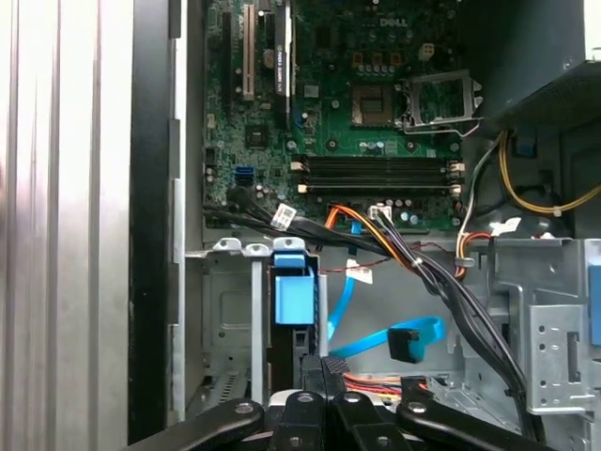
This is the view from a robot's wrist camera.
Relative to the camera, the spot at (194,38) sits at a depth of three hundred eighteen millimetres.
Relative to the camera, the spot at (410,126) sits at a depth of three hundred forty-eight millimetres.
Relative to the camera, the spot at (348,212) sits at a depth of three hundred sixteen millimetres.
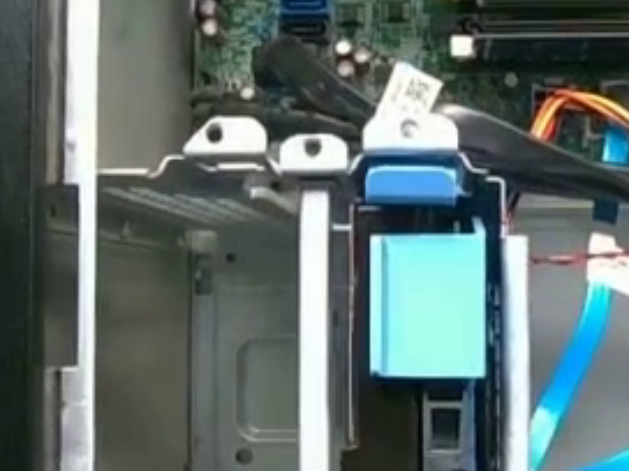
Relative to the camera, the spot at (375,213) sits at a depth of one hundred seventy-two millimetres.
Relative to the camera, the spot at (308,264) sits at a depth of one hundred seventy-three millimetres.
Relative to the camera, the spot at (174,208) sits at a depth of two hundred fifty-five millimetres.
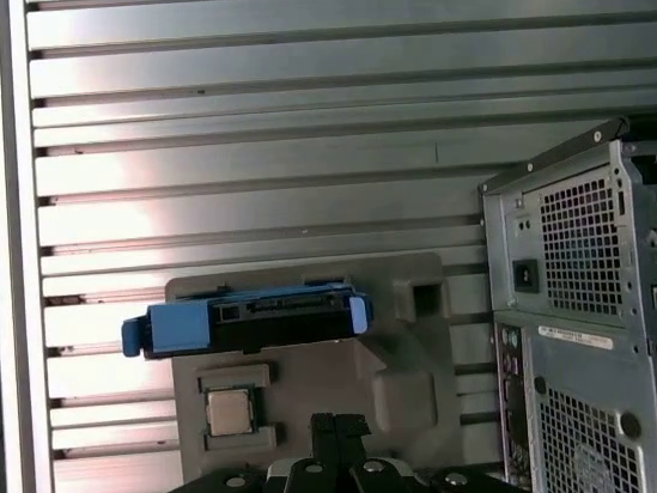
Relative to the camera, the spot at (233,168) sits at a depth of three hundred eighty millimetres.
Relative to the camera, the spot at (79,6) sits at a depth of three hundred seventy-nine millimetres.
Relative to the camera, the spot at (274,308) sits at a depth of two hundred twenty-two millimetres.
